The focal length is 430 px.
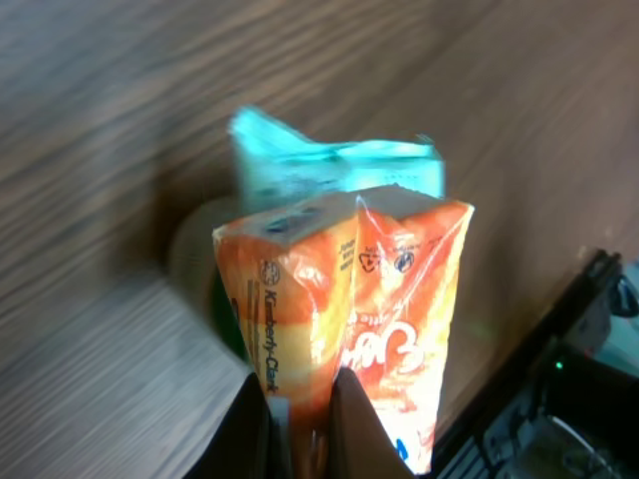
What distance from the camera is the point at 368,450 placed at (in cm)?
6.1

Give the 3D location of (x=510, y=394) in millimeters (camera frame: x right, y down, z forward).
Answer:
(169, 138, 395)

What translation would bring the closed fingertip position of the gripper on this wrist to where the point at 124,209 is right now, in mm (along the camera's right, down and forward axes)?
(-83, -48, 100)

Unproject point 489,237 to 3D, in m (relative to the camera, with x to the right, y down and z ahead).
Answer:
(0.137, -0.002, 0.363)

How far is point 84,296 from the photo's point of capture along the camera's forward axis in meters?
0.192

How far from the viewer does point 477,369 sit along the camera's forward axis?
0.396 meters

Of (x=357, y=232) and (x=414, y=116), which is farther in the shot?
(x=414, y=116)

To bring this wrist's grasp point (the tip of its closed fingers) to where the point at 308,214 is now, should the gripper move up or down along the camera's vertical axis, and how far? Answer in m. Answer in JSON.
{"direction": "up", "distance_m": 0.039}

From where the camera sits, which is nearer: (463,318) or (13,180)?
(13,180)

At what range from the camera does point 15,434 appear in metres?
0.187

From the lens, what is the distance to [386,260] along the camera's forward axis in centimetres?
9.1

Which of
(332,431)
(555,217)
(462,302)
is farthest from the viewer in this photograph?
(555,217)

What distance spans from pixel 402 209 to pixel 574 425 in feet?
1.249

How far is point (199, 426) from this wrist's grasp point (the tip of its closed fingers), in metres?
0.177

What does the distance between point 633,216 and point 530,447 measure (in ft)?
0.937

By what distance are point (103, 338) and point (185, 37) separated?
14.7 centimetres

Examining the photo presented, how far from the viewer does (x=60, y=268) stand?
0.184 meters

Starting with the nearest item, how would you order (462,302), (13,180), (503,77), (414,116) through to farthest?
(13,180) < (414,116) < (503,77) < (462,302)

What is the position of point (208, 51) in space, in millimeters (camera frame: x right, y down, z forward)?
(-53, -89, 201)

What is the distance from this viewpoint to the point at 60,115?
0.563ft

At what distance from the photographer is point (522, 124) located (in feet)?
1.163

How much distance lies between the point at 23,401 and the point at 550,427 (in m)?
0.447

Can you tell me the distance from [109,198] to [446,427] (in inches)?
13.44

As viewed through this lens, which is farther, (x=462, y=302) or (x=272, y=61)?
(x=462, y=302)

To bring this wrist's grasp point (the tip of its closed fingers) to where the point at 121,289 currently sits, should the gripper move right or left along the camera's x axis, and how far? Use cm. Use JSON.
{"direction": "left", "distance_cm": 8.7}

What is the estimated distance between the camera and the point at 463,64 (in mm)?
301

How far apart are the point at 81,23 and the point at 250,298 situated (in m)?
0.161
